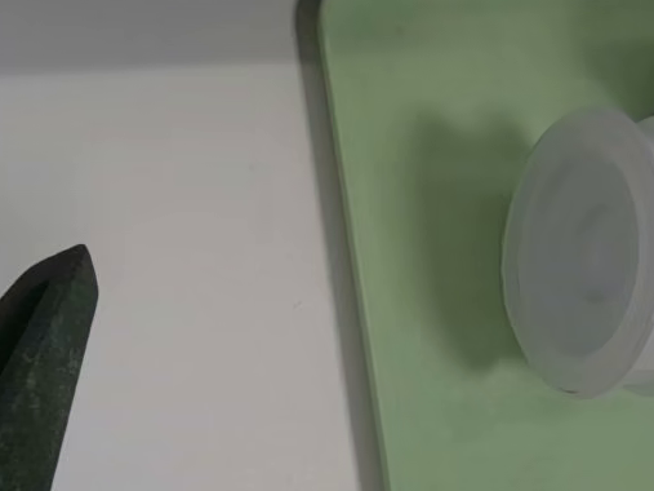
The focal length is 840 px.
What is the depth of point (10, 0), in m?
0.325
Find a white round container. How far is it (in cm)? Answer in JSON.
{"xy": [627, 222], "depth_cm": 27.9}
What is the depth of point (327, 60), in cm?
34.5
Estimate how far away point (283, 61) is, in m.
0.351
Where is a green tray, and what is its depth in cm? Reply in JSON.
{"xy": [547, 485], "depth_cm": 34.2}
